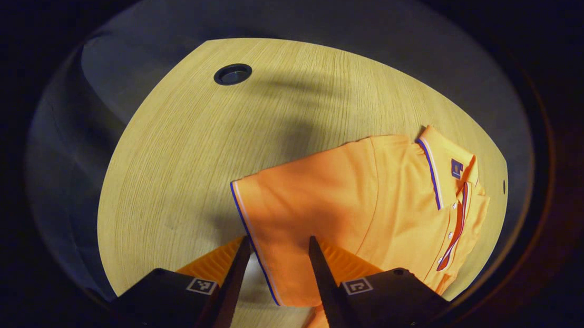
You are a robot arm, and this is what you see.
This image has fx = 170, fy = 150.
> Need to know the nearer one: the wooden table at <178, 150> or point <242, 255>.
Depth-wise, of the wooden table at <178, 150> and point <242, 255>, the nearer is point <242, 255>.
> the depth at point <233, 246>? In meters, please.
In this image, the depth of point <233, 246> is roughly 0.114 meters.
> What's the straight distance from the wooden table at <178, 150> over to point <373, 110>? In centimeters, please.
The distance of the wooden table at <178, 150> from point <373, 110> is about 23.8 centimeters.
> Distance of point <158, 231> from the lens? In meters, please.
The distance between the lens and point <158, 231> is 0.132 meters.
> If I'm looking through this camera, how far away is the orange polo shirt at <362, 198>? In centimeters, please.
The orange polo shirt at <362, 198> sits 15.2 centimeters from the camera.
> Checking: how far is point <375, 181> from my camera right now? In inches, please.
From the lens, point <375, 181> is about 6.2 inches away.
